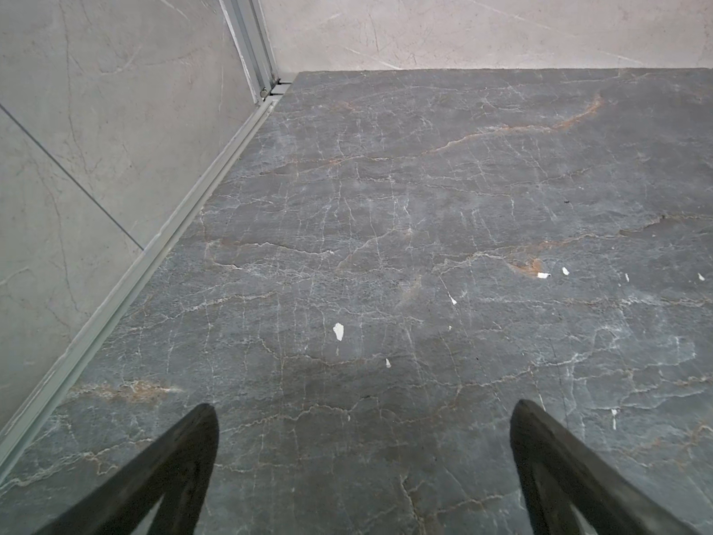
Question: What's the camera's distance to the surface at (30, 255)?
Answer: Approximately 9.0 inches.

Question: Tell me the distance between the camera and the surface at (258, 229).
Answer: Approximately 9.6 inches.

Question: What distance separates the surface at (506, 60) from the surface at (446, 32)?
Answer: Approximately 3.1 inches.

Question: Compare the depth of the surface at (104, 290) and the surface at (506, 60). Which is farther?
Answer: The surface at (506, 60).

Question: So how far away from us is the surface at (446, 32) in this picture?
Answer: Approximately 13.6 inches.

